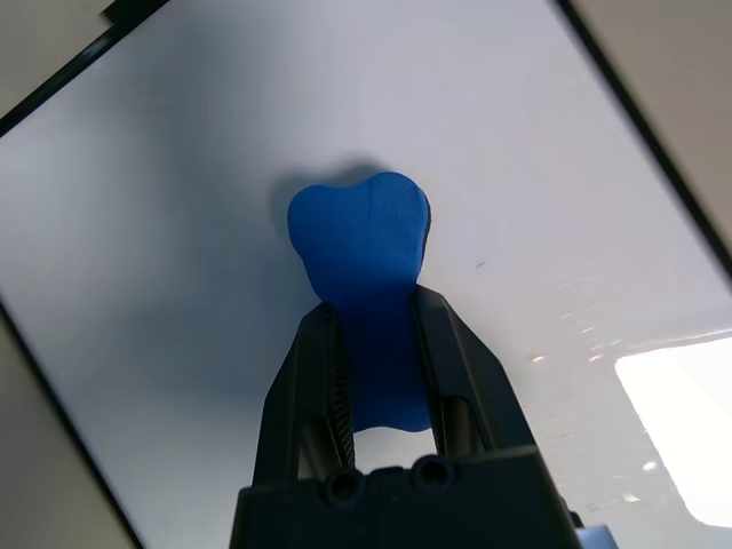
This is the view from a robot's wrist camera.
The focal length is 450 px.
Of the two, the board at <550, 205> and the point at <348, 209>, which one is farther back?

the board at <550, 205>

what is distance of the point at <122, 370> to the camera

18.5 cm

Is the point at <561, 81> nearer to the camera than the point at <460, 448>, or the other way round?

the point at <460, 448>

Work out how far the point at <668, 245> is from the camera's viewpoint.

15.0 cm

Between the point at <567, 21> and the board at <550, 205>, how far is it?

5.9 cm

